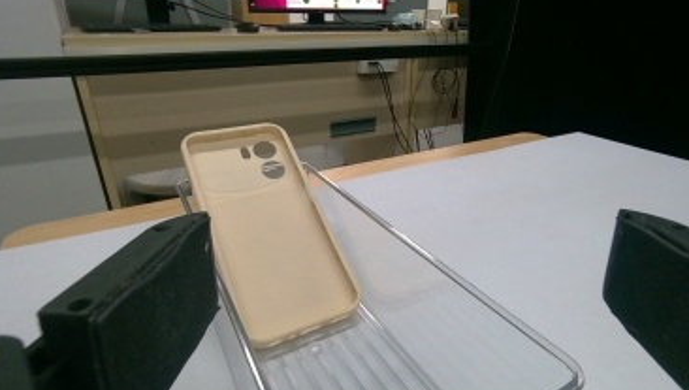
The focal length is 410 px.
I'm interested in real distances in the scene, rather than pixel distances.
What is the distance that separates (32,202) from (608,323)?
1465 millimetres

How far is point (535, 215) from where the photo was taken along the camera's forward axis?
40.6cm

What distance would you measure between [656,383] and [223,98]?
4.661 feet

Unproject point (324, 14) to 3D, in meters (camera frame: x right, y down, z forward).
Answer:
(-0.088, -0.828, 1.888)

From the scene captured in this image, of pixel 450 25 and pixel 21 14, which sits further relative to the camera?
pixel 450 25

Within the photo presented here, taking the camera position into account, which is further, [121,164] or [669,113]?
[121,164]

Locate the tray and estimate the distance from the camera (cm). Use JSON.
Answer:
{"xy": [456, 351], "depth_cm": 22.3}

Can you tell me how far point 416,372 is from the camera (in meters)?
0.227

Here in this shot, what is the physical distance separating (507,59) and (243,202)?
1.472 meters

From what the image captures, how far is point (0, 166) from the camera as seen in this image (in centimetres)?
117.7

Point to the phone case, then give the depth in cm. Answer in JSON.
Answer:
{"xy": [268, 234], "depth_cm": 28.8}

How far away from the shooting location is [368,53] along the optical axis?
4.109 ft

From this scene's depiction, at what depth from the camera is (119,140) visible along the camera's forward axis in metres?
1.332

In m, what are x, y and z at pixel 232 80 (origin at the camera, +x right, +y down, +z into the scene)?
(-0.380, -0.391, 1.420)

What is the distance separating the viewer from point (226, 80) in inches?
55.58

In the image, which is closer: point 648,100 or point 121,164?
point 648,100

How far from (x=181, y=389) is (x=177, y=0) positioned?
1.991 metres

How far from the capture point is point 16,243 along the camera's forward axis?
40.9 centimetres

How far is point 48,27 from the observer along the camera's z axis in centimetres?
111.4
